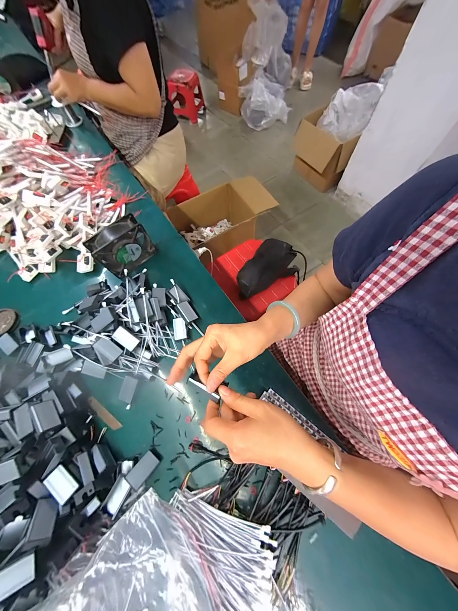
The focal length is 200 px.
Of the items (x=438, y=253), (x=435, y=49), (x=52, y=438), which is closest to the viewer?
(x=438, y=253)

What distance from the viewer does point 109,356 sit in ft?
1.317

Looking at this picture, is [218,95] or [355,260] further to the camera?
[218,95]

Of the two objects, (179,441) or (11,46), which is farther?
(11,46)

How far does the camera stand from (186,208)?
44.95 inches

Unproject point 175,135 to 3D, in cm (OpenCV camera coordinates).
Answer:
(-22.7, -72.6, 87.2)

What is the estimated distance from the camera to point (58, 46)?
0.689 m

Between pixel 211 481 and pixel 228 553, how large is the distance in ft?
0.285

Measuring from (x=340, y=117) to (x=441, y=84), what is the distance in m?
0.471

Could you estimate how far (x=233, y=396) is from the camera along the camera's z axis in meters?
0.260

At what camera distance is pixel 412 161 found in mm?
1242

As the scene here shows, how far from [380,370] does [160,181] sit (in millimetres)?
1071

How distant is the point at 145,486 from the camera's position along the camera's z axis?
1.173 ft

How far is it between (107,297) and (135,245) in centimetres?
13.3

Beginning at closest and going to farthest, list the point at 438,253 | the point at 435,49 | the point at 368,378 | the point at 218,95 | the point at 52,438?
1. the point at 438,253
2. the point at 368,378
3. the point at 52,438
4. the point at 435,49
5. the point at 218,95

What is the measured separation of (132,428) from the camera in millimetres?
401

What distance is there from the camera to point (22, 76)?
3.110 feet

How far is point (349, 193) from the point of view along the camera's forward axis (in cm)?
143.2

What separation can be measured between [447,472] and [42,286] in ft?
2.567

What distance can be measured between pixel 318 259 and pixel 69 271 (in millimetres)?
1313

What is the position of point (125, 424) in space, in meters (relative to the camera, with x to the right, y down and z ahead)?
(-0.205, 0.235, 0.403)

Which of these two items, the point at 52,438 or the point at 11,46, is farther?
the point at 11,46

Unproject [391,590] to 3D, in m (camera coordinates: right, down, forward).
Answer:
(0.235, 0.411, 0.294)
